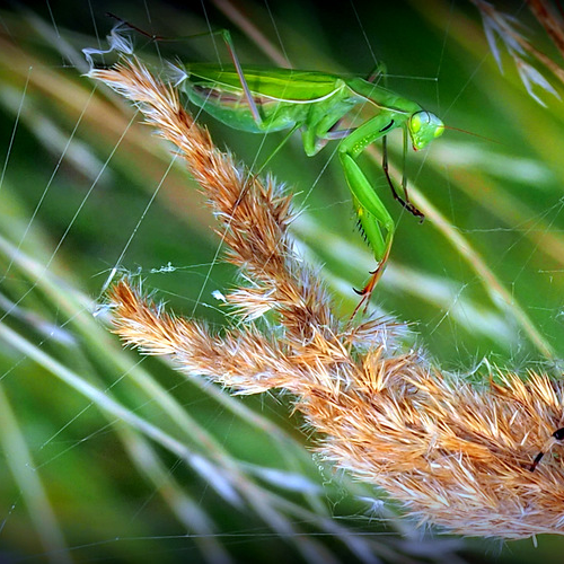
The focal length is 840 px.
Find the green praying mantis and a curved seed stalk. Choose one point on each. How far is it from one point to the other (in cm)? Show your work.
Green praying mantis: at (319, 125), depth ≈ 13.0 cm
Curved seed stalk: at (432, 404), depth ≈ 13.3 cm
Offset across the image ≈ 4.7 cm
Depth offset = 13.3 − 13.0 = 0.3 cm
Straight-line distance = √(offset across the image² + depth offset²) = √(4.7² + 0.3²) = 4.7 cm
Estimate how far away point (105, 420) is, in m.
0.142
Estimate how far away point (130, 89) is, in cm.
12.6
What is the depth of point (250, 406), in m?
0.144
